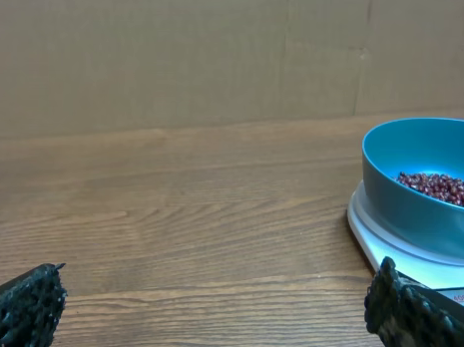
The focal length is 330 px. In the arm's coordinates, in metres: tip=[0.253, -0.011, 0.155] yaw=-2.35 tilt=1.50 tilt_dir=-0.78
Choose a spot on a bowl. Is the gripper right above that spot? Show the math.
Bowl: pixel (450, 212)
Going straight down, the gripper lands: below the image
Offset right in the image ≈ 0.158 m
Offset up in the image ≈ 0.113 m
Image right, in the arm's axes = (cos(yaw), sin(yaw)) = (cos(-2.35), sin(-2.35)) = (-0.703, -0.711)
Image up, in the arm's axes = (-sin(yaw), cos(yaw)) = (0.711, -0.703)
Move = offset right * image right + offset up * image up = 0.158 * (-0.703, -0.711) + 0.113 * (0.711, -0.703) = (-0.031, -0.192) m
Goal = tip + move = (0.253, -0.011) + (-0.031, -0.192) = (0.222, -0.203) m
Distance to move = sqrt((-0.031)^2 + (-0.192)^2) = 0.194 m
Lined up (within 0.02 m)? 0.194 >= 0.02, so no
